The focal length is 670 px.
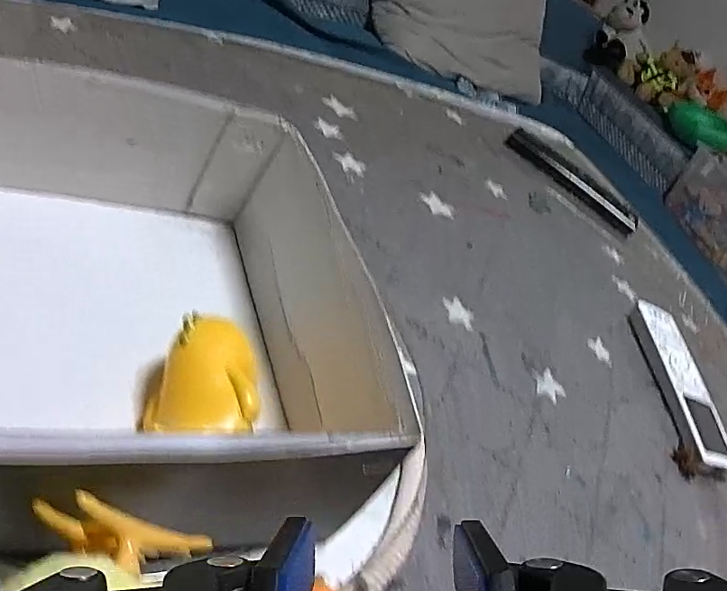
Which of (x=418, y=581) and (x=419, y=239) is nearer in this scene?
(x=418, y=581)

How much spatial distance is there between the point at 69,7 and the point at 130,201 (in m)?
0.269

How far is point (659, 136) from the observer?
204.3 centimetres

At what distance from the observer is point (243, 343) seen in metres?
0.248

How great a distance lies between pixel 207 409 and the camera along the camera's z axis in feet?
0.715

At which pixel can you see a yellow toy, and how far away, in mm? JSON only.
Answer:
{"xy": [205, 380], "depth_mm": 225}

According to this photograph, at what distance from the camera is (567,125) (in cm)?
211.0

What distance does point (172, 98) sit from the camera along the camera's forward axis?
0.300 metres

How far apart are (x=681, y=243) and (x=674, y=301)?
134.5cm

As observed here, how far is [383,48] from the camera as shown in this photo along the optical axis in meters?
1.835

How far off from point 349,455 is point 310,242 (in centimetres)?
12.4

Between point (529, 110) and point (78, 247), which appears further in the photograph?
point (529, 110)

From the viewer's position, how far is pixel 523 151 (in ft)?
2.209

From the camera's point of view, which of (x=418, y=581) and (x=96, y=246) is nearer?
(x=418, y=581)

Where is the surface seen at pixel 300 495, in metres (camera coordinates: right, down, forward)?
(-0.020, 0.064, 0.209)

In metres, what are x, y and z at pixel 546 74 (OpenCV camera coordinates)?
(0.648, -0.812, 2.279)

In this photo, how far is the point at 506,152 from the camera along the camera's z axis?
2.175ft

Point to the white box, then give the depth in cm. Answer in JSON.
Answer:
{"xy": [290, 208], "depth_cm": 31.5}

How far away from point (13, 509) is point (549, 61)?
241.8cm
